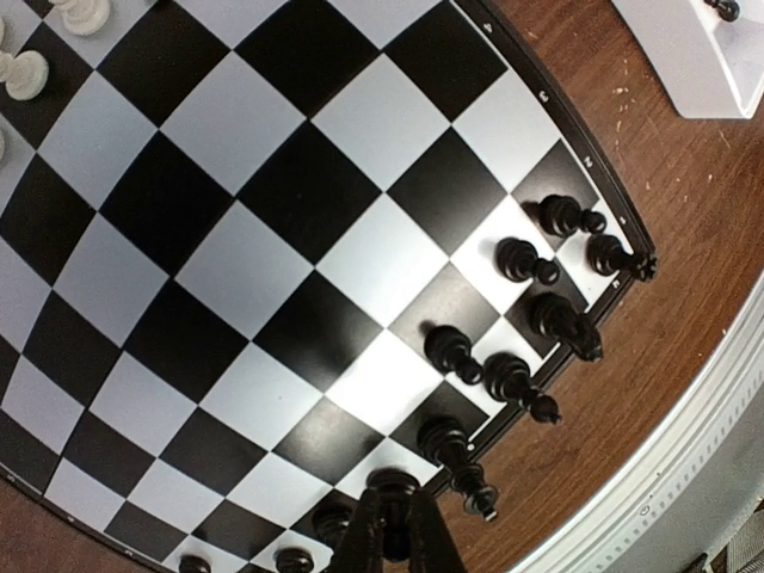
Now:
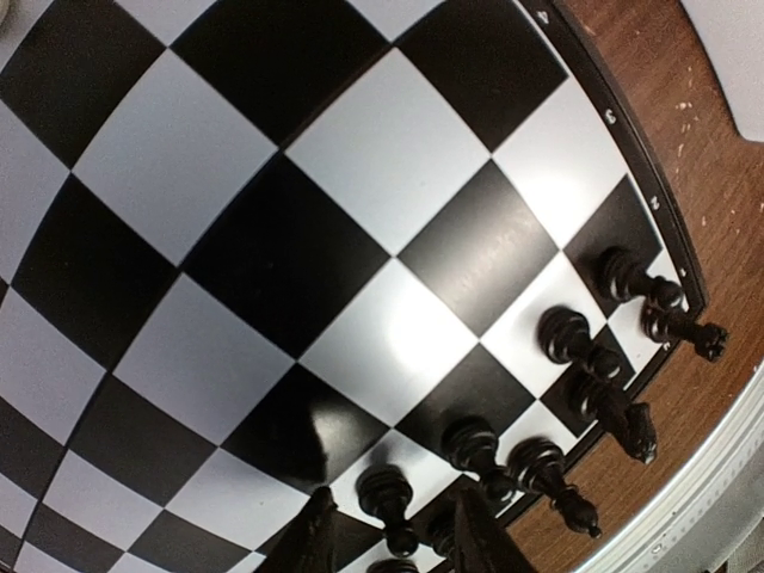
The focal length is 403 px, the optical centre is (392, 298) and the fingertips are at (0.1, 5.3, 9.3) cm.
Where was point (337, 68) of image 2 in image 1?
[345, 67]
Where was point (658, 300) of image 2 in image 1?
[588, 228]
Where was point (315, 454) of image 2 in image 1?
[326, 350]
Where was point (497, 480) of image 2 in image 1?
[468, 365]
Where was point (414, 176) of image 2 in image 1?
[397, 137]
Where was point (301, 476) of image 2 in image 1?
[314, 371]
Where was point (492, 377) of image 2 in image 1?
[462, 292]
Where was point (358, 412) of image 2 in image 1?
[359, 313]
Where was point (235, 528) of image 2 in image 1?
[258, 424]
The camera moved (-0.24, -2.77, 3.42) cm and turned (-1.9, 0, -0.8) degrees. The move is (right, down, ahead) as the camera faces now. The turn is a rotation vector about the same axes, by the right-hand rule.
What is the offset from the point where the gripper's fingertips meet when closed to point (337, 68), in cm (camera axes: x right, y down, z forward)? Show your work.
Same point in image 1: (345, 67)
Lens distortion: too large to triangulate
Estimated depth ≈ 7.0 cm
Right of the camera ≈ -1.1 cm
Down from the camera ≈ -4.5 cm
From the fingertips = (right, down, depth) − fingertips = (-1.1, -4.5, 7.0) − (0.1, 5.3, 9.3) = (-1.2, -9.8, -2.3) cm
Is that point where the fingertips would close? no
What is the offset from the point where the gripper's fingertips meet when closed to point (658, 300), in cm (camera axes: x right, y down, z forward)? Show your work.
Same point in image 1: (588, 228)
Lens distortion: too large to triangulate
Estimated depth ≈ 8.8 cm
Right of the camera ≈ 6.8 cm
Down from the camera ≈ 0.0 cm
From the fingertips = (right, down, depth) − fingertips = (6.8, 0.0, 8.8) − (0.1, 5.3, 9.3) = (6.7, -5.3, -0.5) cm
Is that point where the fingertips would close? no
